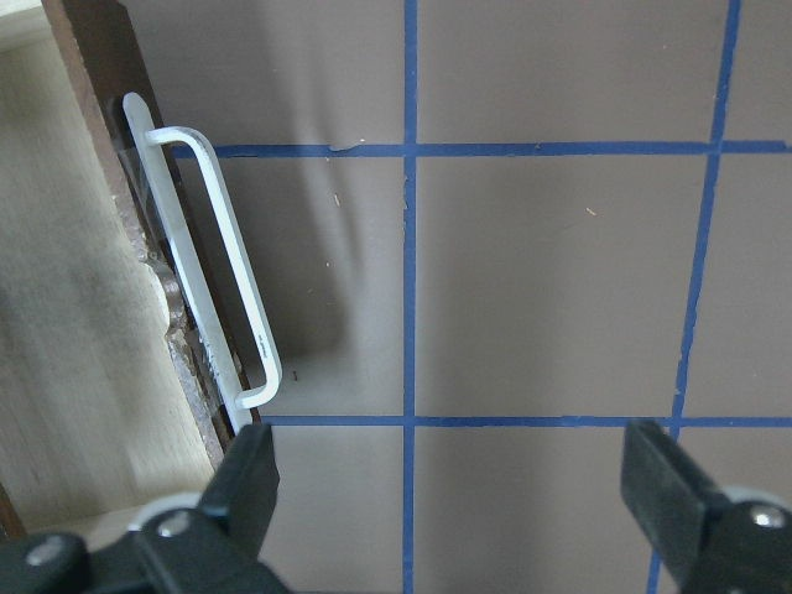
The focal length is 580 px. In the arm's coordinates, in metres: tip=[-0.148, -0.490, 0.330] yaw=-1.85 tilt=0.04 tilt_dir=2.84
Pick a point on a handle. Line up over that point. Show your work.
Handle: at (150, 139)
Going straight down, the gripper lands at: (428, 246)
Gap right in the picture ≈ -0.149 m
Gap up in the picture ≈ 0.084 m
Picture right, in the arm's axes = (cos(yaw), sin(yaw)) = (cos(-1.85), sin(-1.85)) = (-0.276, -0.961)
Picture up, in the arm's axes = (-sin(yaw), cos(yaw)) = (0.961, -0.276)
Move = gap right * picture right + gap up * picture up = -0.149 * (-0.276, -0.961) + 0.084 * (0.961, -0.276) = (0.122, 0.120) m
Target = tip + move = (-0.148, -0.490) + (0.122, 0.120) = (-0.026, -0.370) m
Length of the move = sqrt(0.122^2 + 0.120^2) = 0.171 m
Lined up before moving (within 0.02 m)? 0.171 >= 0.02, so no
